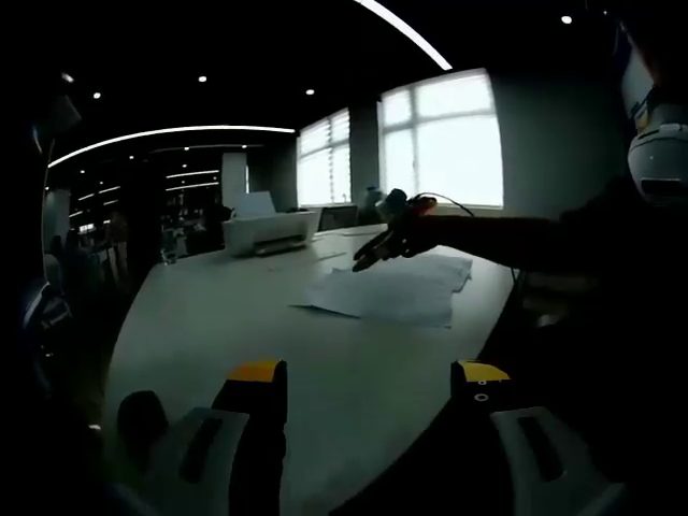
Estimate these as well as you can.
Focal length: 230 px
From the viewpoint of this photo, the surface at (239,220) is 78 cm away.
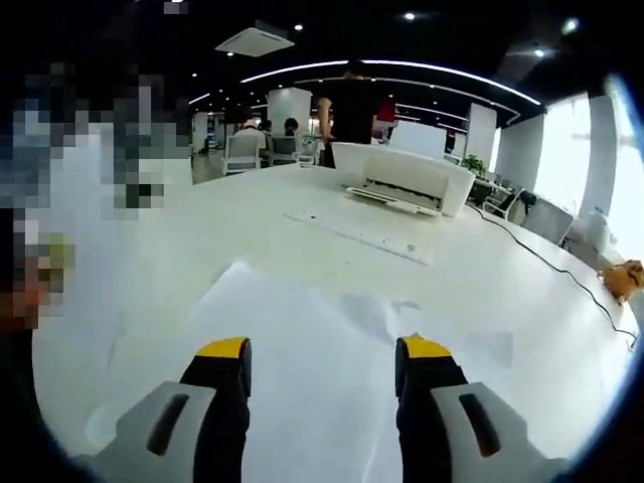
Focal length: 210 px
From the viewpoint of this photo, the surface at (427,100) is 431 cm away.
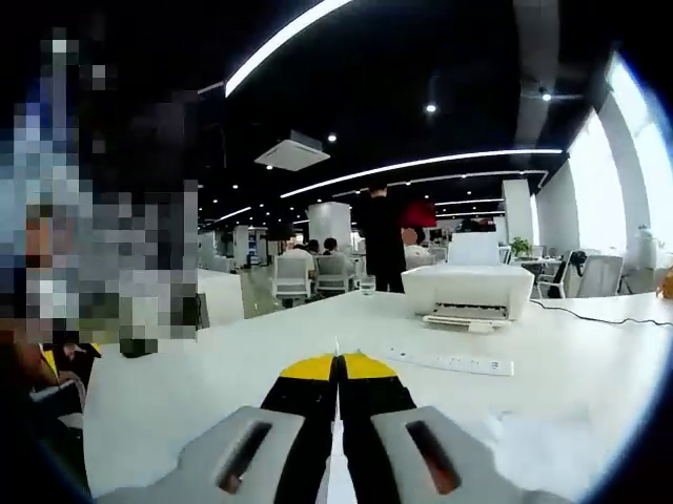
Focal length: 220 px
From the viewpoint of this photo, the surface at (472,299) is 58 cm away.
